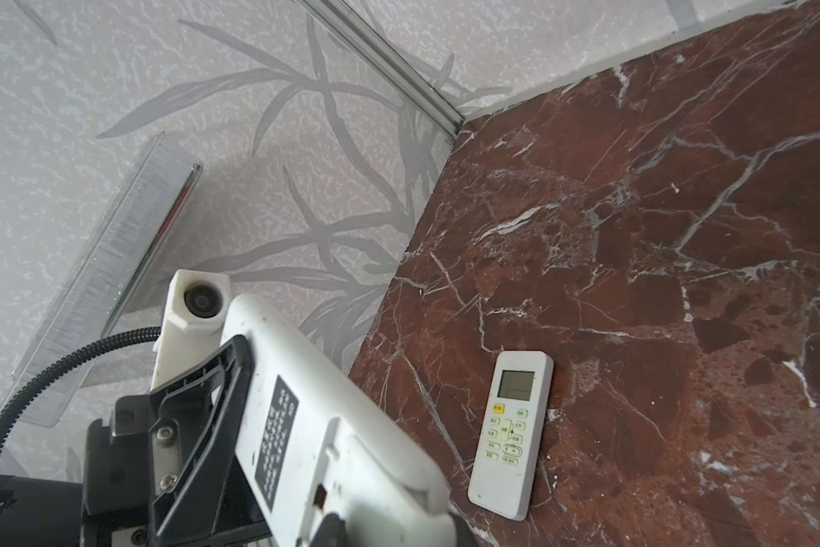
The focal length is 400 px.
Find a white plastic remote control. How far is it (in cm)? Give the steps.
Position in the image: (505, 456)
Endpoints: (483, 427), (540, 438)
Size in the image = √((540 − 483)² + (438 − 427)²) = 58 px
Actual size ≈ 5.2 cm
Distance = focal length × actual size / size in the image = 400 × 5.2 / 58 = 35.9 cm
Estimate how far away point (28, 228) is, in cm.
52.2
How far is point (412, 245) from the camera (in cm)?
66.8
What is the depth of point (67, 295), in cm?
51.1
